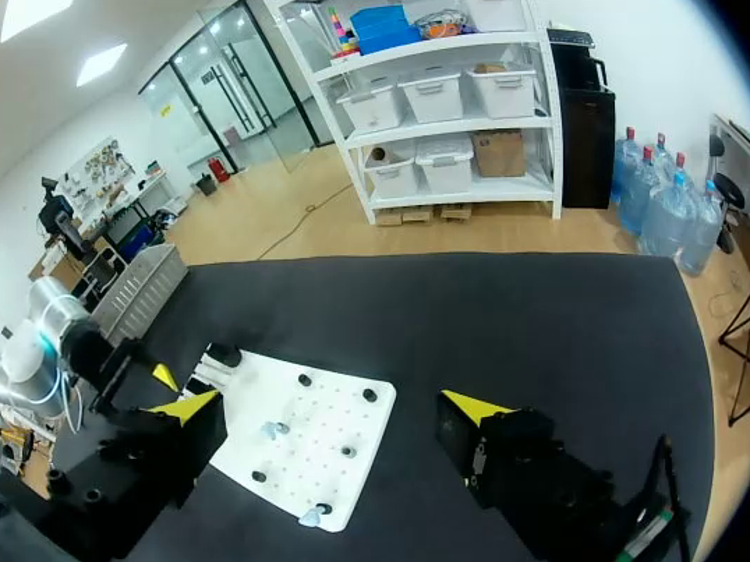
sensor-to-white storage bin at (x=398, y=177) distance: 153 centimetres
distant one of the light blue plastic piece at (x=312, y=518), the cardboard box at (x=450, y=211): The cardboard box
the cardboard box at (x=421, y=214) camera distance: 165 centimetres
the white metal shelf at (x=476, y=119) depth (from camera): 108 centimetres
